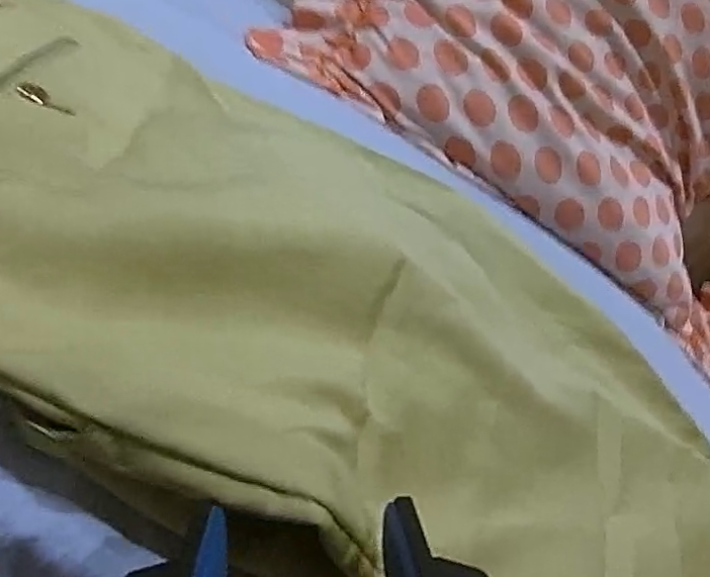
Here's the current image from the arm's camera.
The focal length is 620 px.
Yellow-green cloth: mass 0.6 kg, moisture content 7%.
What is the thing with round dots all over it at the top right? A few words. Orange-and-white polka dot fabric
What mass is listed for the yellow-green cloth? The yellow-green cloth's listed mass is 0.6 kg.
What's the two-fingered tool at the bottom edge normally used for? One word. Gripping
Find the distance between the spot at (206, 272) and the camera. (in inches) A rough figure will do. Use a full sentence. The z-distance from the camera to the spot at (206, 272) is 7 inches.
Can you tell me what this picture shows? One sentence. A close view from a gripper over a large piece of yellow-green cloth, with a white and orange polka dot fabric lying beyond it on a pale surface.
